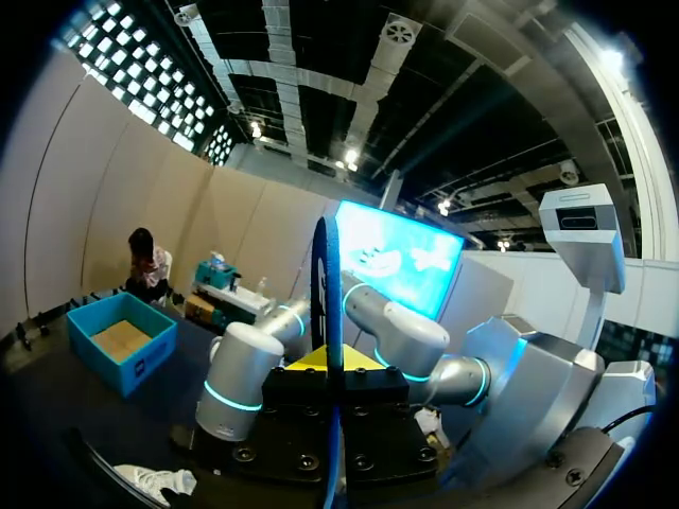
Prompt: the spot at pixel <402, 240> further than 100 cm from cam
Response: yes

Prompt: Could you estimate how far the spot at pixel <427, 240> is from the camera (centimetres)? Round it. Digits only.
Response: 157

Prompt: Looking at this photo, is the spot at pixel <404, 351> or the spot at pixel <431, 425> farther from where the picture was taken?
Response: spot at pixel <431, 425>

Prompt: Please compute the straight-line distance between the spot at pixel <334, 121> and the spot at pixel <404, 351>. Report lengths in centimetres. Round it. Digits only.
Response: 588

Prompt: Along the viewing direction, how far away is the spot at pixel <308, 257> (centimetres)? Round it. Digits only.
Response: 231

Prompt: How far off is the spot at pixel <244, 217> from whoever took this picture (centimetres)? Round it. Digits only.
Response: 239

